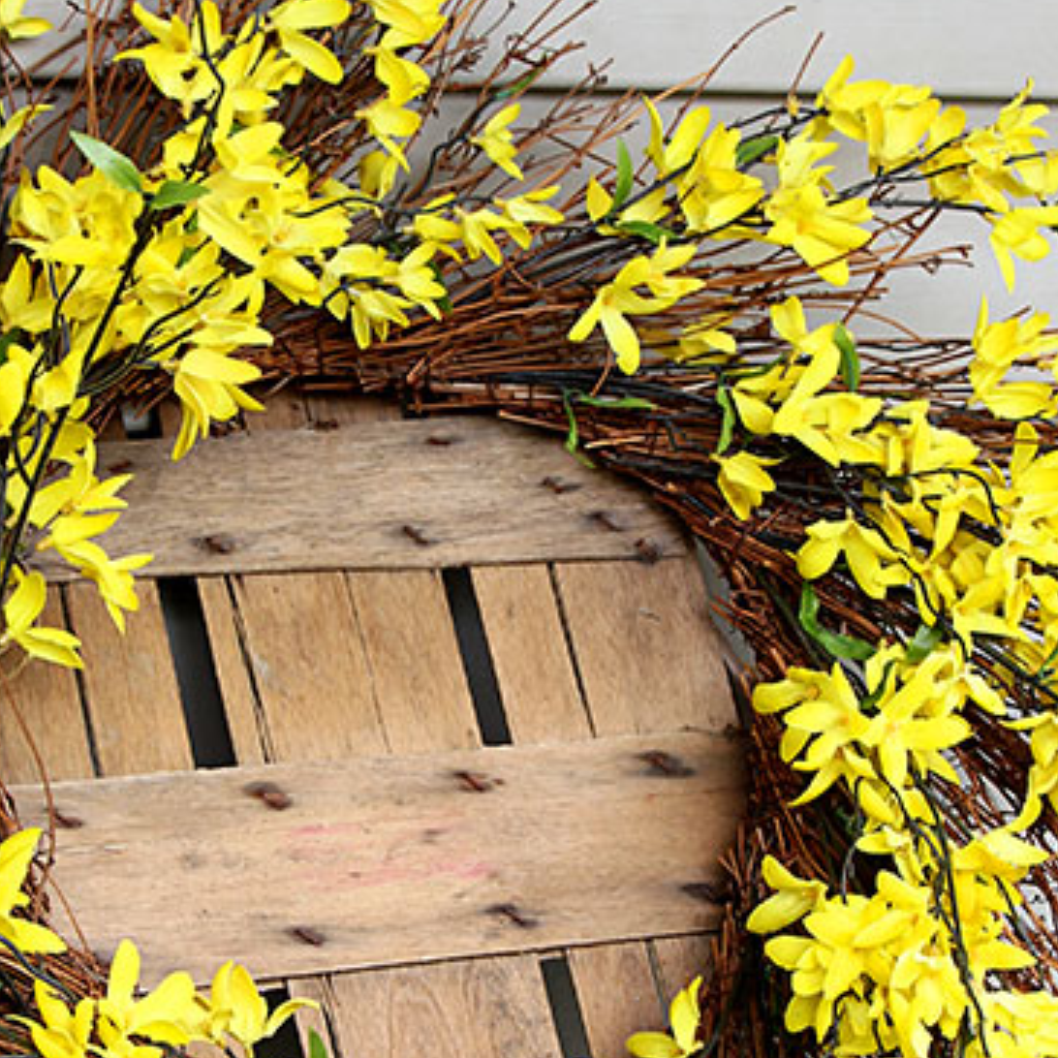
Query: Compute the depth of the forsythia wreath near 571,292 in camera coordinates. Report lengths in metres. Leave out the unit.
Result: 1.42
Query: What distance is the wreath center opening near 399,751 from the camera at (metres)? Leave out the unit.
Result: 1.40
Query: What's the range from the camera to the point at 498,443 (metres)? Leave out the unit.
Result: 1.44
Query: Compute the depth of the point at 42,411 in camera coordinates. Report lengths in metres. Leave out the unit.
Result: 1.28
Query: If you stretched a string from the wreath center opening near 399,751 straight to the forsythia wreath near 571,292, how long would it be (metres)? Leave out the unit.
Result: 0.18
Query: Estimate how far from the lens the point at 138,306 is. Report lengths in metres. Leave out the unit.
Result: 1.29
